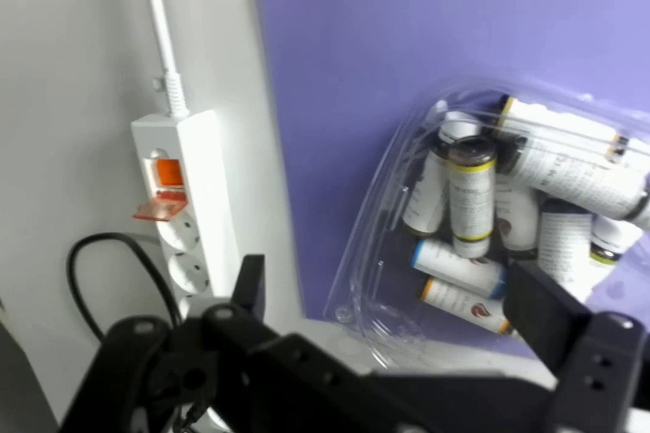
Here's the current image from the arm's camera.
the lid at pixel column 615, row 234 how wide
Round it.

2 centimeters

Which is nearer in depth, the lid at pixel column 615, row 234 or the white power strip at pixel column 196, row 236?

The lid

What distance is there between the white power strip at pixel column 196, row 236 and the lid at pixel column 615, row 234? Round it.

28 centimeters

